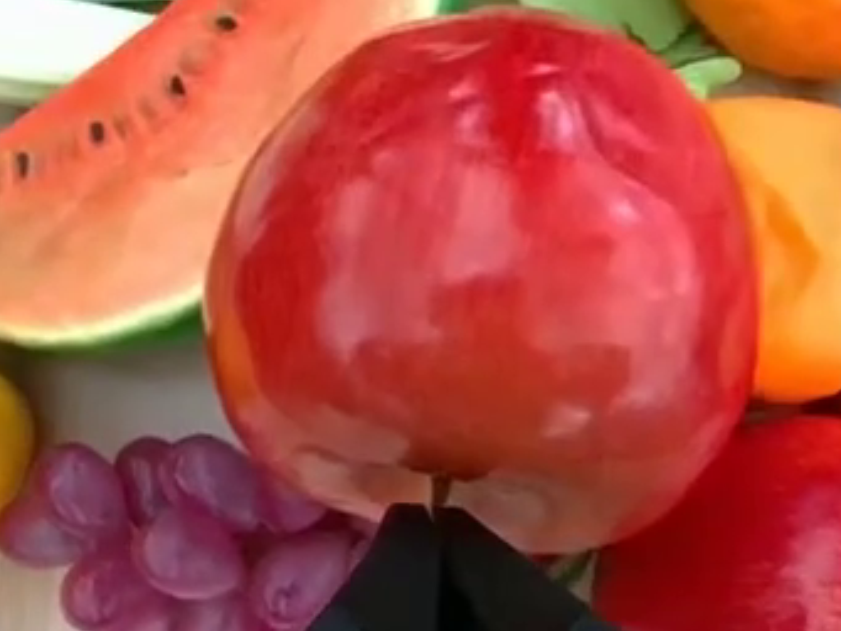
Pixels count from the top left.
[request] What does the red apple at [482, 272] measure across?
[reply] 69mm
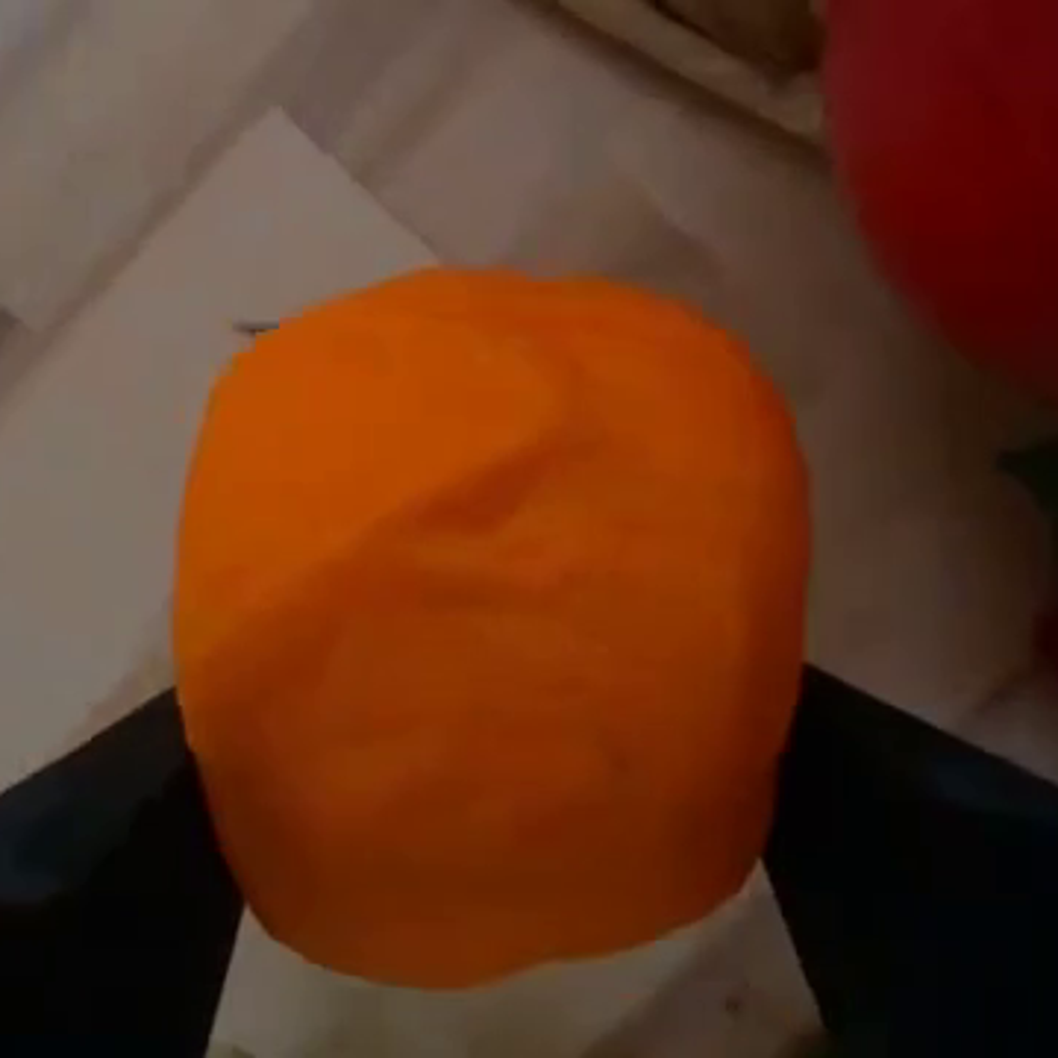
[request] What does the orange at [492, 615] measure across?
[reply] 54mm
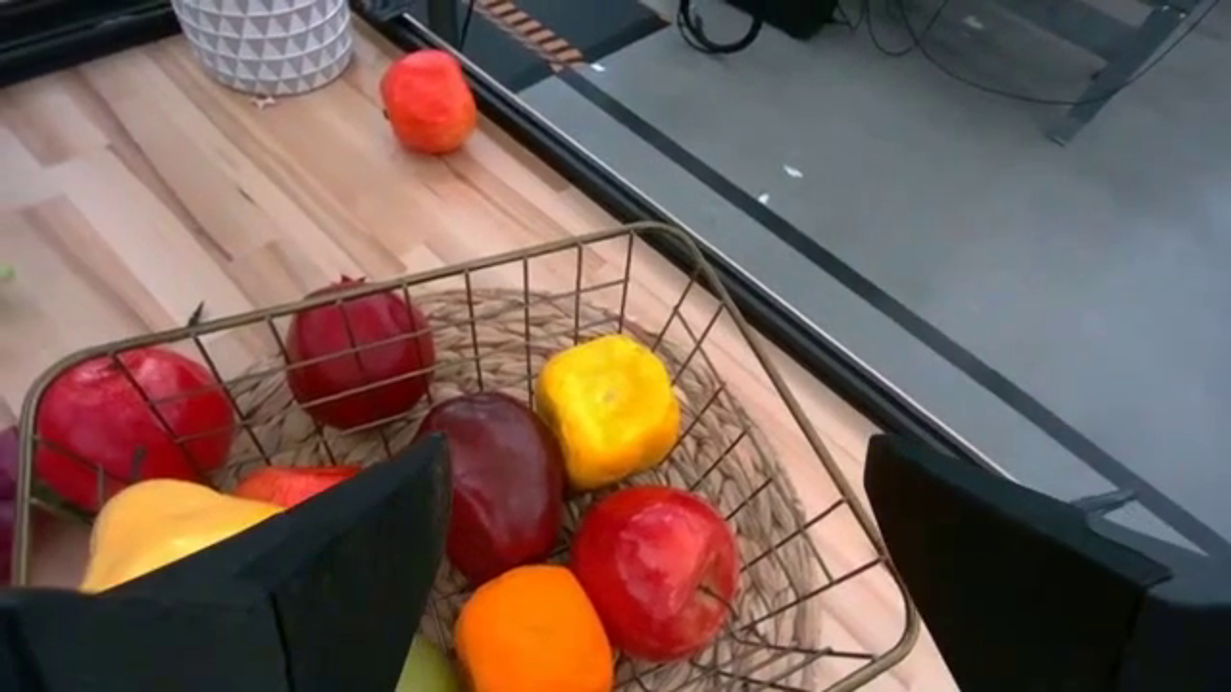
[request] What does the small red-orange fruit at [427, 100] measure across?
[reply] 68mm
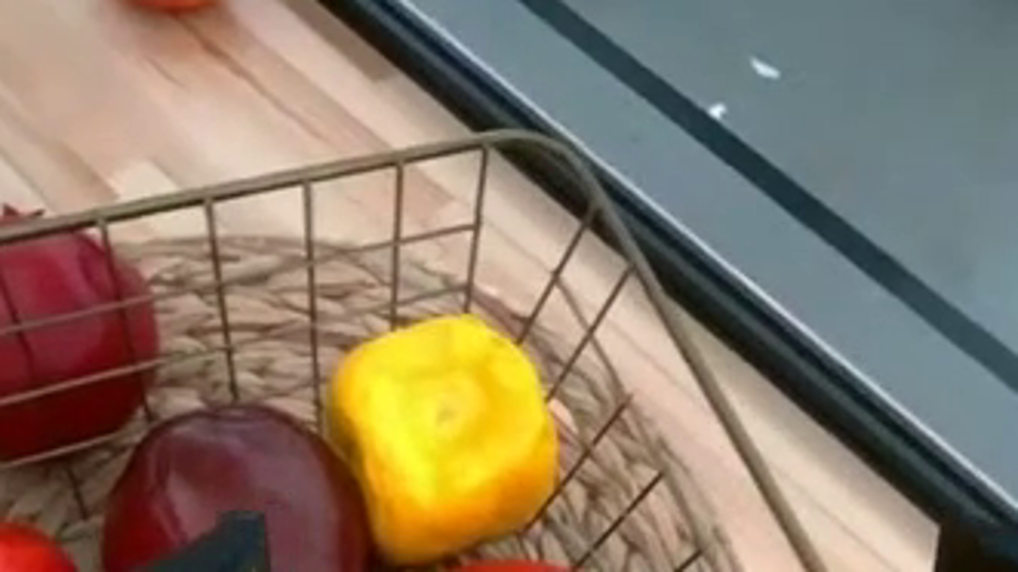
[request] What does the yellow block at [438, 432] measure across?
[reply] 65mm
